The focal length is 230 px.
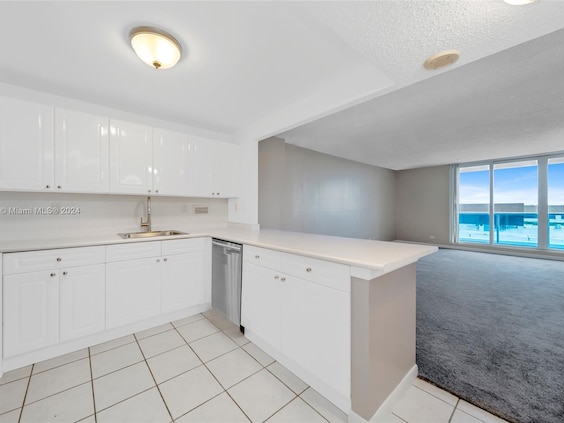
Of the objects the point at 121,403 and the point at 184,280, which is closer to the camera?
the point at 121,403

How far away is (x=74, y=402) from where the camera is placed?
1.38m

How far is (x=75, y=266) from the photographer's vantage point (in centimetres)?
186

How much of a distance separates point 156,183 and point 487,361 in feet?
11.3

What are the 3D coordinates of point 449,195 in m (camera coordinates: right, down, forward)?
(4.83, -0.46, 6.92)

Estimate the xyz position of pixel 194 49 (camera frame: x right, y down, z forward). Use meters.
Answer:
(-0.64, -1.17, 1.63)

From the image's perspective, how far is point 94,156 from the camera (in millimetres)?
2139

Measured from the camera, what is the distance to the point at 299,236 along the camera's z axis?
2402mm

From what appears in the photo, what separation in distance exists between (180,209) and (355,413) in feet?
9.03

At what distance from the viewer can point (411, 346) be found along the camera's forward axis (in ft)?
5.55

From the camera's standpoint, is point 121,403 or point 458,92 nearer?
point 121,403

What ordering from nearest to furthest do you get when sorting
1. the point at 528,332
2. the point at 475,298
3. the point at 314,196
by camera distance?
the point at 528,332
the point at 475,298
the point at 314,196

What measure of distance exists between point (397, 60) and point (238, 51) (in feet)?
3.57

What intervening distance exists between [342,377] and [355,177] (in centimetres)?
556

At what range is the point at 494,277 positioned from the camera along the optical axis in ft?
13.6

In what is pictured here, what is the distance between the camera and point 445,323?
2.46m

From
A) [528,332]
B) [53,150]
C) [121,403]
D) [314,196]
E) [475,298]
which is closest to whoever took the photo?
[121,403]

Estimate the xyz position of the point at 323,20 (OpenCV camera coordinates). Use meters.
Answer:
(0.21, -1.01, 1.23)

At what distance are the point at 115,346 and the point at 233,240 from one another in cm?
138

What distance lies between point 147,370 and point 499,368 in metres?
2.63

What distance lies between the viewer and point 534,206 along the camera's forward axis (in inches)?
234

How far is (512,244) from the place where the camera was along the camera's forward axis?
6.26 meters
